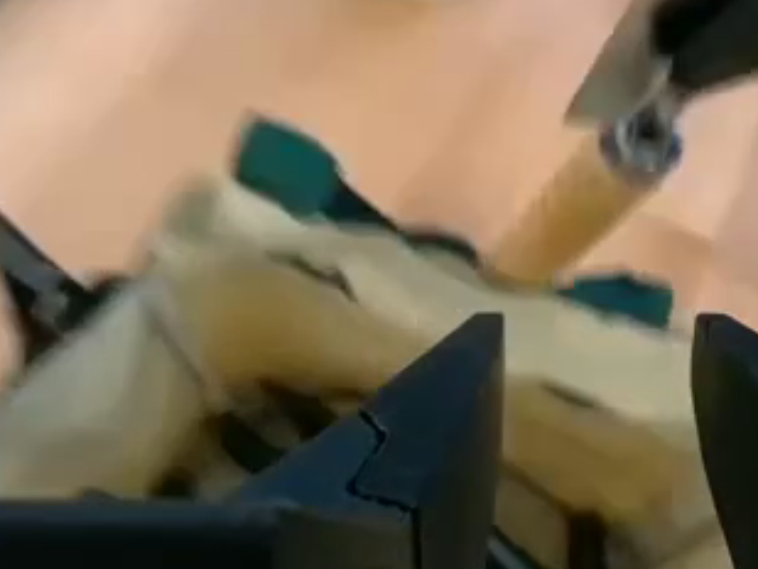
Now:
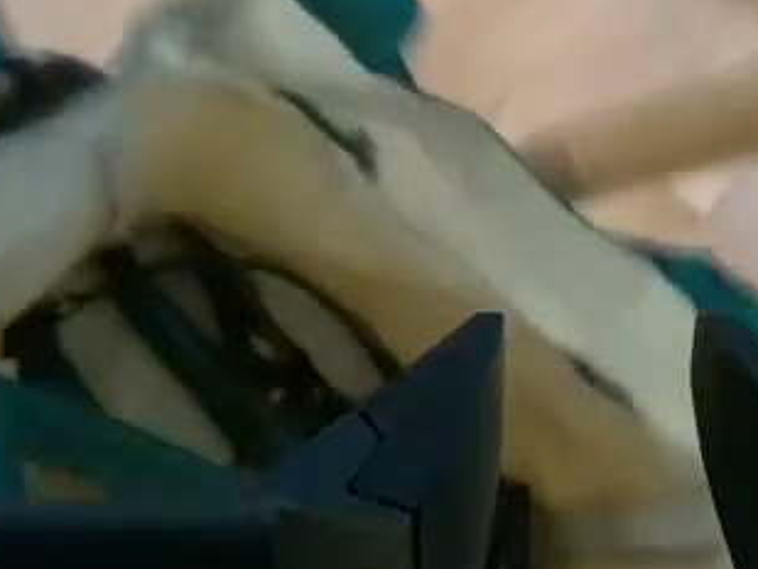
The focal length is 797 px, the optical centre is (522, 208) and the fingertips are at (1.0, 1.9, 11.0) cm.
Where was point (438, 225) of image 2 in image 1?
[402, 317]
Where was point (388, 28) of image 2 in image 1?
[316, 189]
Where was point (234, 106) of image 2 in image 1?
[243, 273]
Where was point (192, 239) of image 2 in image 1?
[277, 391]
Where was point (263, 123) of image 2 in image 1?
[271, 281]
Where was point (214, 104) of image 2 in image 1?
[226, 275]
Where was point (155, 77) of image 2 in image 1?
[168, 267]
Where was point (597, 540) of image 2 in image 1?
[669, 539]
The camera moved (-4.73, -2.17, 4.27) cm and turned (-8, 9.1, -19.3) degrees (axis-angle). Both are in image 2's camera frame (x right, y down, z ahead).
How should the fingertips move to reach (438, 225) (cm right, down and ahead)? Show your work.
Same point in image 1: (402, 317)
Lens distortion: small
Corrected for the turn = (402, 317) rotated by (8, -9.1, 19.3) degrees = (260, 140)
Shift in x = 260 - 438 = -178 px
Pixels from centre = 260 - 522 = -262 px
Depth = (focal length × move right - pixels from centre × move ahead) / shift = (797 × (-4.73) - (-262) × 4.27) / (-178) = (-3769.81 - (-1118.74)) / (-178) = -2651.07 / (-178) = 14.9 cm
Right of the camera = (x - centre x) × depth / focal length = (438 - 522) × 14.9 / 797 = -1.6 cm
Down from the camera = (y - centre y) × depth / focal length = (225 - 208) × 14.9 / 797 = 0.3 cm
From the fingertips = (right, down, depth) - fingertips = (-1.6, 0.3, 14.9) - (1.0, 1.9, 11.0) = (-2.6, -1.6, 3.9) cm
If I closed now, would that point be between the fingertips? no
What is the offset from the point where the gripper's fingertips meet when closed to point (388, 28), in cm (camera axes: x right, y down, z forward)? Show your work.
Same point in image 1: (316, 189)
Lens distortion: small
Corrected for the turn = (316, 189) rotated by (8, -9.1, 19.3) degrees = (210, -21)
Shift in x = 210 - 388 = -178 px
Pixels from centre = 210 - 522 = -312 px
Depth = (focal length × move right - pixels from centre × move ahead) / shift = (797 × (-4.73) - (-312) × 4.27) / (-178) = (-3769.81 - (-1332.24)) / (-178) = -2437.57 / (-178) = 13.7 cm
Right of the camera = (x - centre x) × depth / focal length = (388 - 522) × 13.7 / 797 = -2.3 cm
Down from the camera = (y - centre y) × depth / focal length = (28 - 208) × 13.7 / 797 = -3.1 cm
From the fingertips = (right, down, depth) - fingertips = (-2.3, -3.1, 13.7) - (1.0, 1.9, 11.0) = (-3.3, -5.0, 2.7) cm
If I closed now, would that point be between the fingertips? no
